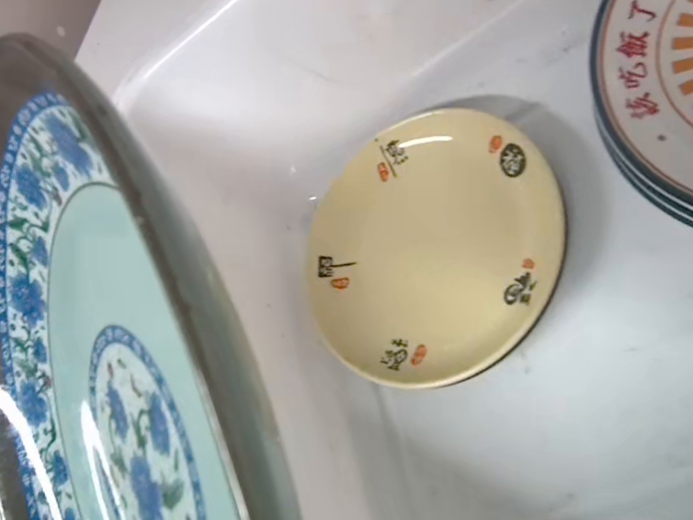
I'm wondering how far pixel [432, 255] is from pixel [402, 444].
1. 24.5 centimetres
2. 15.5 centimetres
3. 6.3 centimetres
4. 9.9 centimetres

4.

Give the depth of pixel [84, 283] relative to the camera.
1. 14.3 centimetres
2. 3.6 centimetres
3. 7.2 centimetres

1.

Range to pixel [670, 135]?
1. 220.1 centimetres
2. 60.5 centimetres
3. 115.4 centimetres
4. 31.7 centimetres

4.

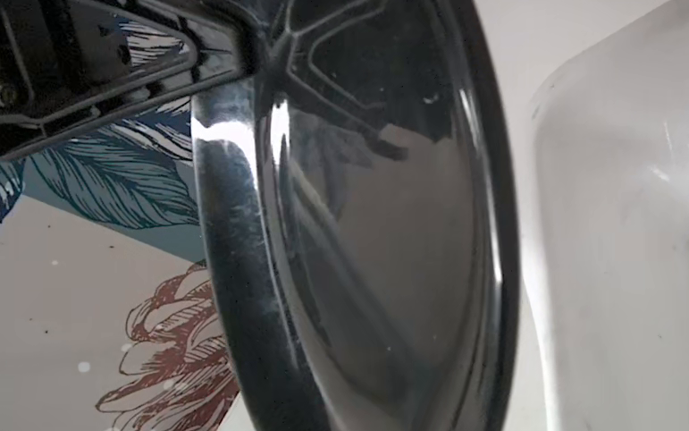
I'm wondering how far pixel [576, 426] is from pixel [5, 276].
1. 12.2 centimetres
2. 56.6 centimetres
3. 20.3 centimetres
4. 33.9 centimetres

2.

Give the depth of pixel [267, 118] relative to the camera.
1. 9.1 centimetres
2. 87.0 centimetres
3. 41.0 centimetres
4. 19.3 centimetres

4.

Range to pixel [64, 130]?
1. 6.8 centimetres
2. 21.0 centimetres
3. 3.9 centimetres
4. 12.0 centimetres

2.

